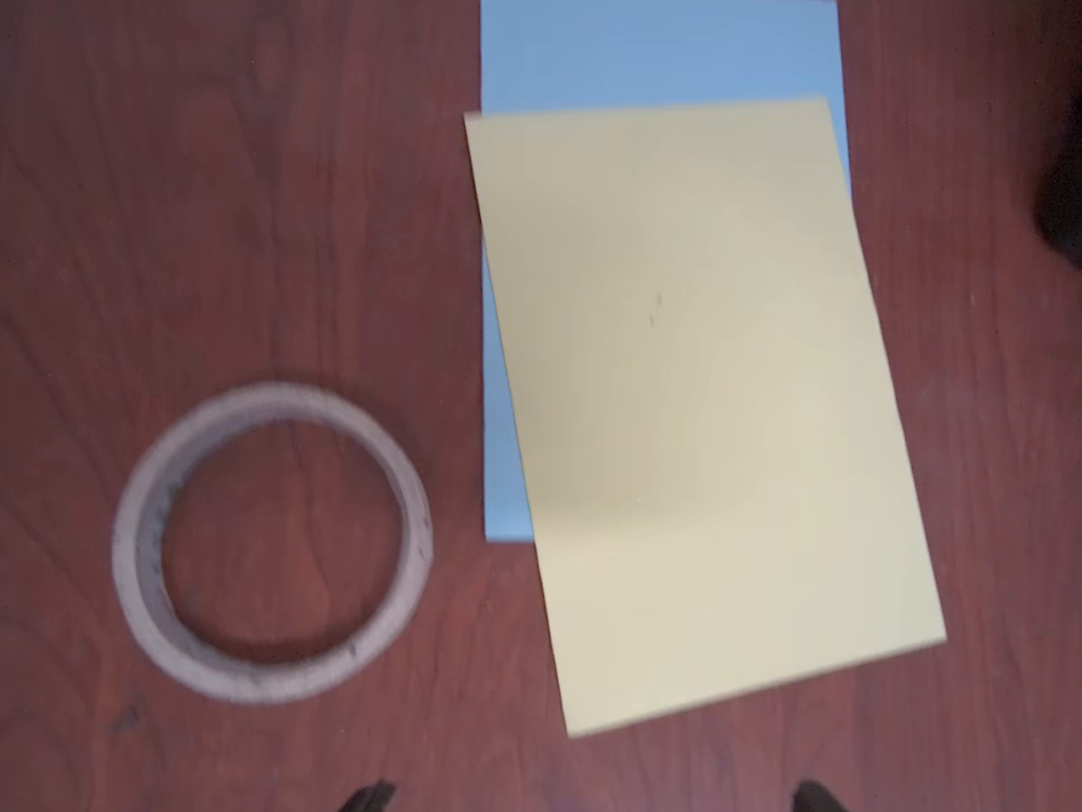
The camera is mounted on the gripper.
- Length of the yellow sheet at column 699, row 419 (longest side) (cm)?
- about 21.4cm
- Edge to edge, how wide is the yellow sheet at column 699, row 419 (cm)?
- about 15.0cm
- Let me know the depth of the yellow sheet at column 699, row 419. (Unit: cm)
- about 21.4cm
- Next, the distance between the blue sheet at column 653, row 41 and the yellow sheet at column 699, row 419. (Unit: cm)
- about 14.7cm
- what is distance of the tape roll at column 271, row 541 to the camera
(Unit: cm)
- about 18.9cm
